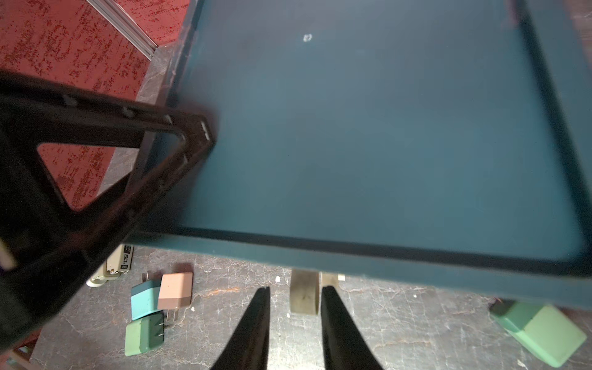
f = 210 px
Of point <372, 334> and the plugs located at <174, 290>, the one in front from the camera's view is point <372, 334>.
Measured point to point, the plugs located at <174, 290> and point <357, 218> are 34 centimeters apart.
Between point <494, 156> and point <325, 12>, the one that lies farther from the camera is point <325, 12>.
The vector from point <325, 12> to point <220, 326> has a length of 35 centimeters.
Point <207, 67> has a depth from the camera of 12 centimeters.
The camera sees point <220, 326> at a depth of 30 centimeters.
